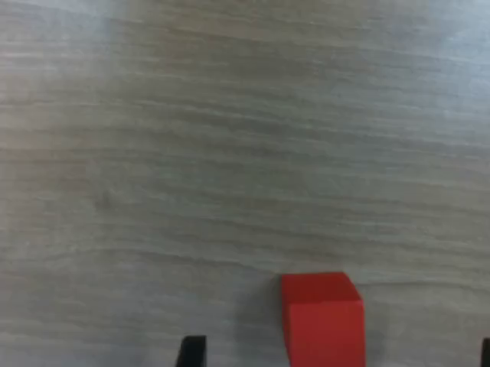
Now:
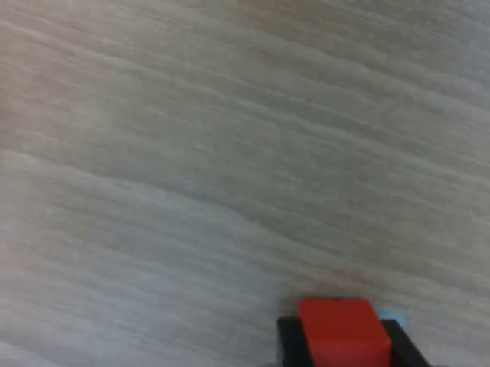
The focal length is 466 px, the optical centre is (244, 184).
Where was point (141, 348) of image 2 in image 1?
out of view
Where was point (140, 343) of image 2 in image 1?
out of view
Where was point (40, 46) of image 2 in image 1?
out of view
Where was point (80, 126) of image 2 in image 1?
out of view
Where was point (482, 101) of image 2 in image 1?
[46, 331]
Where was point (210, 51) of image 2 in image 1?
out of view
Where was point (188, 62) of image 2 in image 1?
out of view
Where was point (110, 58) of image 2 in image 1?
out of view
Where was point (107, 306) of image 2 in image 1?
out of view
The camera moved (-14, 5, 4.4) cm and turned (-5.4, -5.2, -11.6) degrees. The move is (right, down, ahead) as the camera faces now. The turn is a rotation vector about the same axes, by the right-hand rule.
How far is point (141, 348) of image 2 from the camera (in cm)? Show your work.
In image 1: out of view, so can't triangulate
Depth by eye: about 18.3 cm
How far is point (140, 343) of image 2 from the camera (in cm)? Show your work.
In image 1: out of view, so can't triangulate
Depth by eye: about 18.3 cm
